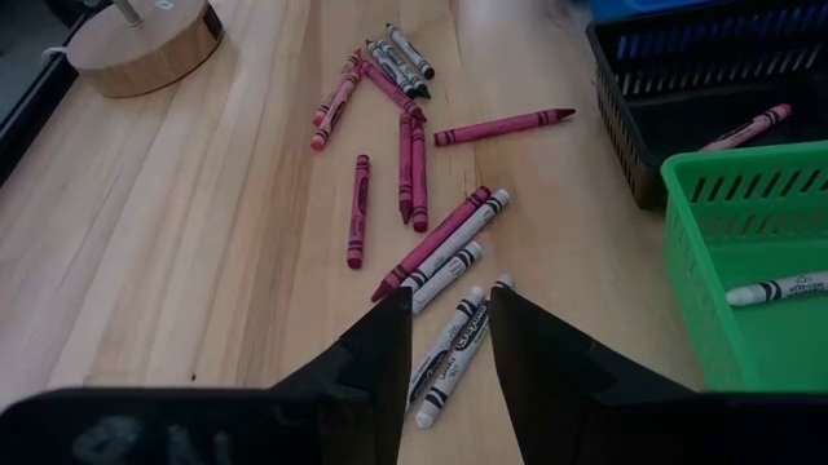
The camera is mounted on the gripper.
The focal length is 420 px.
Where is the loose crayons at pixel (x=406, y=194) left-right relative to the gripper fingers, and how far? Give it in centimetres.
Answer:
1.7 cm left
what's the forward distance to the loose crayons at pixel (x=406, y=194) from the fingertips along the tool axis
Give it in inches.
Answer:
5.8 in
